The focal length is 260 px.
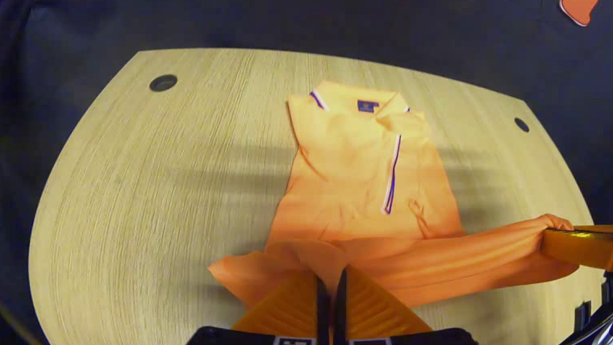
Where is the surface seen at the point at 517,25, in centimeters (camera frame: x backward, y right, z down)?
(-30.5, 42.1, -34.3)

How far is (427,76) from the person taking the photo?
54.2 cm

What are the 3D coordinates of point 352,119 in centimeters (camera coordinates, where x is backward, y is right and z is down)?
(-39.5, 7.3, -9.5)

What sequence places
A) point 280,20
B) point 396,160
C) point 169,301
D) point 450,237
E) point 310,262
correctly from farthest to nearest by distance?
point 280,20 > point 396,160 > point 450,237 > point 169,301 > point 310,262

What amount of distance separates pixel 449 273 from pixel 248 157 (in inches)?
11.06

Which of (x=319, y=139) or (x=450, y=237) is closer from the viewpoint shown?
(x=450, y=237)

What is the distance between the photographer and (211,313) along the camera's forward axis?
0.215 metres

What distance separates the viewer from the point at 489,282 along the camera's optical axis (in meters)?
0.172

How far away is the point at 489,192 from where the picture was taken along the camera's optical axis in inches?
13.65

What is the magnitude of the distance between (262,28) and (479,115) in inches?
20.62

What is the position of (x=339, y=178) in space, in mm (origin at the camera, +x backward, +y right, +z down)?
(-328, 43, 9)

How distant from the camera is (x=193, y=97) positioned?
1.324ft

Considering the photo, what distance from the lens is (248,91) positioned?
16.76 inches

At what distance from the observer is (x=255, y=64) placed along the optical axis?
475 millimetres

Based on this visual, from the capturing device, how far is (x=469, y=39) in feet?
1.339

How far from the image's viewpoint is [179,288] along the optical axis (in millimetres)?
225

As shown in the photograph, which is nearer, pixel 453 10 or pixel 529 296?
pixel 529 296

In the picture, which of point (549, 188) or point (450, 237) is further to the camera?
point (549, 188)

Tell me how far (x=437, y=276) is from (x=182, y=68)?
567mm

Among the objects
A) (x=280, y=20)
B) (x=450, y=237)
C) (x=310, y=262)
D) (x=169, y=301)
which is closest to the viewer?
(x=310, y=262)

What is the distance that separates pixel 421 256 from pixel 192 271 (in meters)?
0.226

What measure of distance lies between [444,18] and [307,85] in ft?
1.071

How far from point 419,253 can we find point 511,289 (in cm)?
24.7
